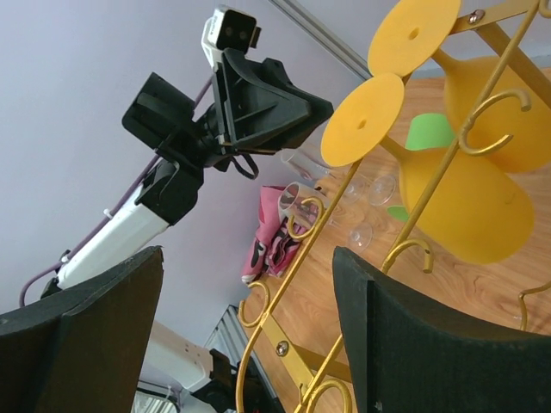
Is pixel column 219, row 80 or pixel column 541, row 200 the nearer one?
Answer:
pixel column 219, row 80
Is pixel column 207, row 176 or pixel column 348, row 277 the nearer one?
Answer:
pixel column 348, row 277
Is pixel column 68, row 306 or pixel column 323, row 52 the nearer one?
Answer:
pixel column 68, row 306
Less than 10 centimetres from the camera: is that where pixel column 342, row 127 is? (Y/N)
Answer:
N
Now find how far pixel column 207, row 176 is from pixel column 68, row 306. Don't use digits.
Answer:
eighty-four centimetres
